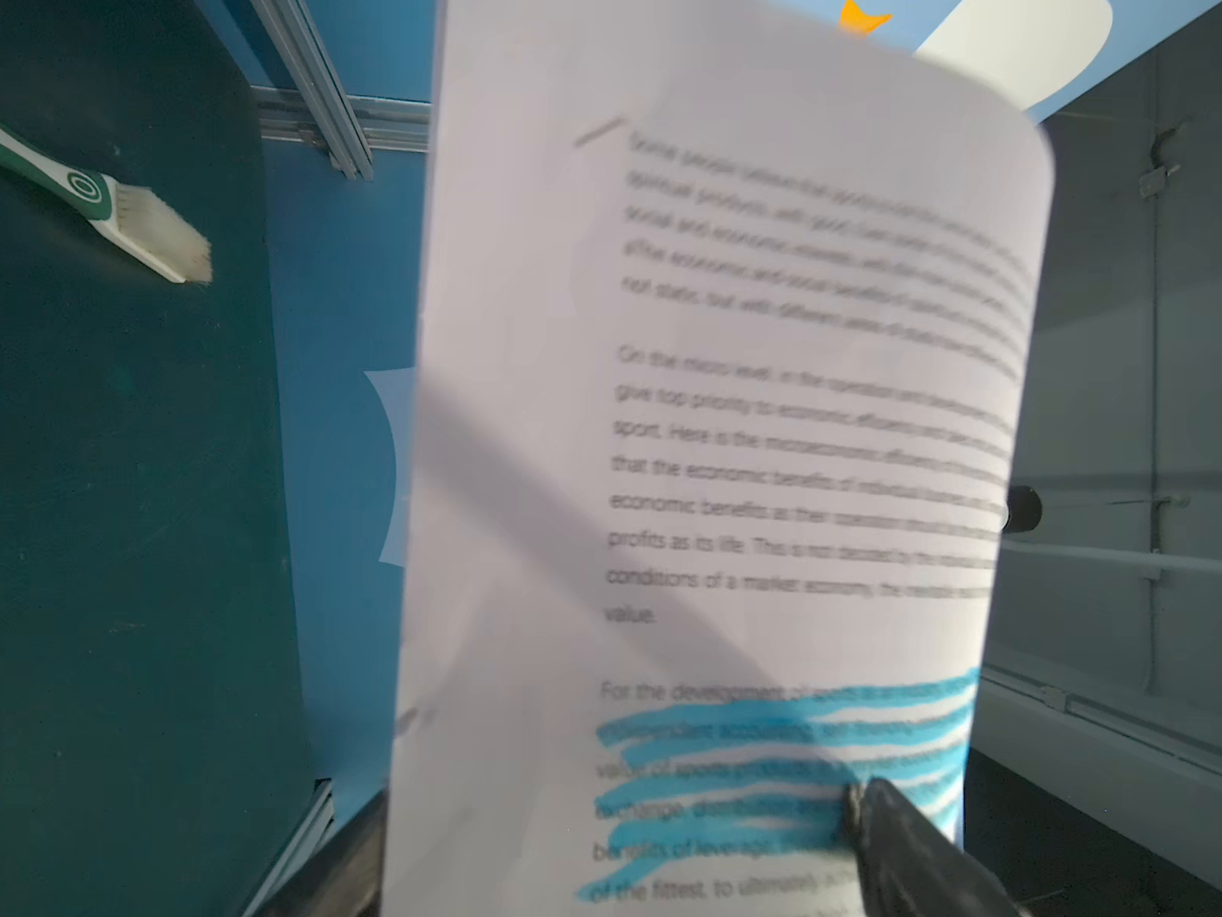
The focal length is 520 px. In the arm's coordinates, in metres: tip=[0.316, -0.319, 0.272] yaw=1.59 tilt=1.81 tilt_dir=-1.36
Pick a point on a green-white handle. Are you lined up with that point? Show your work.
Green-white handle: pixel (67, 179)
Spot straight below the gripper: left of the picture
Offset right in the picture ~ -0.295 m (measured in the arm's xy plane; from this camera angle, the point appears right of the landing spot)
Offset up in the picture ~ -0.153 m
Picture right, in the arm's axes = (cos(yaw), sin(yaw)) = (cos(1.59), sin(1.59)) = (-0.019, 1.000)
Picture up, in the arm's axes = (-sin(yaw), cos(yaw)) = (-1.000, -0.019)
Move = offset right * picture right + offset up * picture up = -0.295 * (-0.019, 1.000) + (-0.153) * (-1.000, -0.019) = (0.159, -0.292) m
Target = tip + move = (0.316, -0.319) + (0.159, -0.292) = (0.475, -0.611) m
Length of the move = sqrt(0.159**2 + (-0.292)**2) = 0.332 m
Lined up (within 0.02 m)? 0.332 >= 0.02, so no
